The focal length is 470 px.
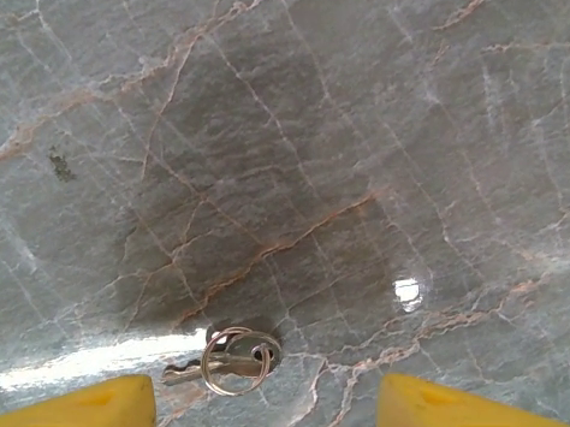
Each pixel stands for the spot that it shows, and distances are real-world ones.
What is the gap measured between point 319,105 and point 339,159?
0.041 feet

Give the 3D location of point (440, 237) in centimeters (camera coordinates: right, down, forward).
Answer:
(3.6, 0.6, 11.0)

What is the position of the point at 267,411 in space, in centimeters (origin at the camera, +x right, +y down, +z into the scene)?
(-0.5, 5.0, 11.8)

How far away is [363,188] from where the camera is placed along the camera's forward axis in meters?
0.106

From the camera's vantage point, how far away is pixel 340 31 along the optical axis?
0.098 m

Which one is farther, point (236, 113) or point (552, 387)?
point (552, 387)

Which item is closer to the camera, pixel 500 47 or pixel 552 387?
pixel 500 47

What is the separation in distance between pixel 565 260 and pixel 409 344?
42 millimetres

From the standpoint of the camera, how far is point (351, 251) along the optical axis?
4.30 inches

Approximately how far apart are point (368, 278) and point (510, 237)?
1.34 inches

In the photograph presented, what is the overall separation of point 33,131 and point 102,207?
0.071 ft

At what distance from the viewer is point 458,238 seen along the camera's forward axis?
0.110m

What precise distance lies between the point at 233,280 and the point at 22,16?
71mm

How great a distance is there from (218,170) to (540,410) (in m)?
0.103

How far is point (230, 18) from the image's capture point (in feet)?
0.314

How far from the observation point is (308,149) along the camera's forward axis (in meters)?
0.103

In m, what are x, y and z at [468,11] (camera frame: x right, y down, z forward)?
(0.038, -0.042, 0.098)

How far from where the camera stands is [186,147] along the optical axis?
0.332 ft

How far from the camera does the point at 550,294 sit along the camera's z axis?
11.5cm

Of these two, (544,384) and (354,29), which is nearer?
(354,29)

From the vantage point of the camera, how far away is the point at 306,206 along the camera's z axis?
0.106 m
